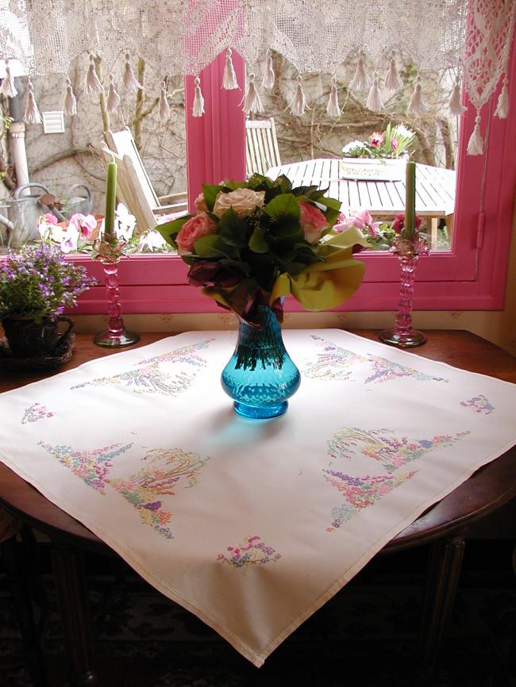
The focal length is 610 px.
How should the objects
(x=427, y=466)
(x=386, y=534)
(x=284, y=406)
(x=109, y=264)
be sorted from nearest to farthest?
(x=386, y=534)
(x=427, y=466)
(x=284, y=406)
(x=109, y=264)

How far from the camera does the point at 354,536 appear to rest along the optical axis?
824 mm

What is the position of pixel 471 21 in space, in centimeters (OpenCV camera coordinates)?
(45, -68, 130)

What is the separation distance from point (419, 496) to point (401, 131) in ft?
3.49

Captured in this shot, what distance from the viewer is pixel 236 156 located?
156 cm

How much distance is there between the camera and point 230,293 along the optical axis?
1.03 metres

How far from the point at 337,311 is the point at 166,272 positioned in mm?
477

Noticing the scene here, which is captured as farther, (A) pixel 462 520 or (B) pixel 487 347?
(B) pixel 487 347

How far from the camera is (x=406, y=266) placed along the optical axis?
1.48 meters

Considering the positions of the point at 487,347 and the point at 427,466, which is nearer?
the point at 427,466

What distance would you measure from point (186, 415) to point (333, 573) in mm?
476

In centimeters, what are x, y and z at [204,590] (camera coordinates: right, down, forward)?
(-7, 31, 78)

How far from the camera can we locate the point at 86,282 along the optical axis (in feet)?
5.38

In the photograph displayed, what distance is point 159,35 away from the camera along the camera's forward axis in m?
1.34

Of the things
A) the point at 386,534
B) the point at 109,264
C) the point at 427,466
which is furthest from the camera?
the point at 109,264

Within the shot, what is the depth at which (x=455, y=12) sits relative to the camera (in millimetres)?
1295

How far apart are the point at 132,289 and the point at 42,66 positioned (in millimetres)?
575

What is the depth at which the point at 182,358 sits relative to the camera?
1442 mm

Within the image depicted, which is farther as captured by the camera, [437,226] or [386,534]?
[437,226]

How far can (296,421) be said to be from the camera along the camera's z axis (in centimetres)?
113

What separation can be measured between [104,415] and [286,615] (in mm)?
564

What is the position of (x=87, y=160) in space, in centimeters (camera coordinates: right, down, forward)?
(-46, -50, 167)

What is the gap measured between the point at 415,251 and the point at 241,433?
659 millimetres
